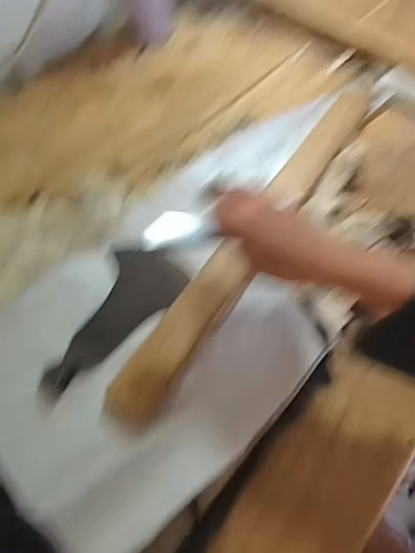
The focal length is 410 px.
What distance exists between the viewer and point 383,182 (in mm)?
494

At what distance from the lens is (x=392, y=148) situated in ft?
1.661

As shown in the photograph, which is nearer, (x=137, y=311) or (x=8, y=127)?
(x=137, y=311)

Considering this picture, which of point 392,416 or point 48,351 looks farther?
point 48,351

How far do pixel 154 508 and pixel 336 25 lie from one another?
65.1 centimetres

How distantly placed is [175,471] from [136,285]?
0.594ft

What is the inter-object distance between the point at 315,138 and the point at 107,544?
0.470 meters

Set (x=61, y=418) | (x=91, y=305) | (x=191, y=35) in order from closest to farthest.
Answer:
(x=61, y=418) → (x=91, y=305) → (x=191, y=35)

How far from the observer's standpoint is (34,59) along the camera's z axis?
2.021ft

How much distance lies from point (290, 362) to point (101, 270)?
0.222 m

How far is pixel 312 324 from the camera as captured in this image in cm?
40.3

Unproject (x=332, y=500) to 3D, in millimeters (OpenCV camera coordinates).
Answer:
(106, 186, 351)

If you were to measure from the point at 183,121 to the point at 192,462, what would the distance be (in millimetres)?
431

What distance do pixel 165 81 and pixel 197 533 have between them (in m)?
0.556

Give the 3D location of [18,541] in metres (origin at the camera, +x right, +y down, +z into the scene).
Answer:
(-0.147, 0.209, 0.359)

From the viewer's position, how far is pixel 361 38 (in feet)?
1.860

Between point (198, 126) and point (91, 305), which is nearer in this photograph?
point (91, 305)

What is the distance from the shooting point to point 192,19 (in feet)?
2.082

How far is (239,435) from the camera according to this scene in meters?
0.379

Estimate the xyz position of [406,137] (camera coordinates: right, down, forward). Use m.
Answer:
(0.264, -0.184, 0.511)

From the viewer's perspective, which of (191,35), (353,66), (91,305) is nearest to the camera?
(91,305)

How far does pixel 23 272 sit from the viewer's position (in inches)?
18.69

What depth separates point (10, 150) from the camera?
57.4cm
